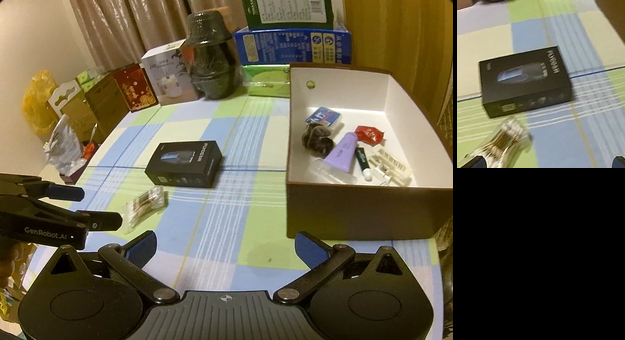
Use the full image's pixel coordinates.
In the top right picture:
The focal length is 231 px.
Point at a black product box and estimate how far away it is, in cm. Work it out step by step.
Location: (526, 83)
Opposite edges: (481, 91), (567, 72)
Size in pixels = √((567 − 481)² + (91 − 72)²) = 88 px
Physical size ≈ 12.4 cm
Depth = focal length × physical size / size in pixels = 231 × 12.4 / 88 = 32.6 cm
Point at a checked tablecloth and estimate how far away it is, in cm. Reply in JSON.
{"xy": [561, 37], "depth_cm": 43.2}
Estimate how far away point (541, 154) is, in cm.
30.0
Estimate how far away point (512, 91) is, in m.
0.310
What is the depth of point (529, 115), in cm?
33.6
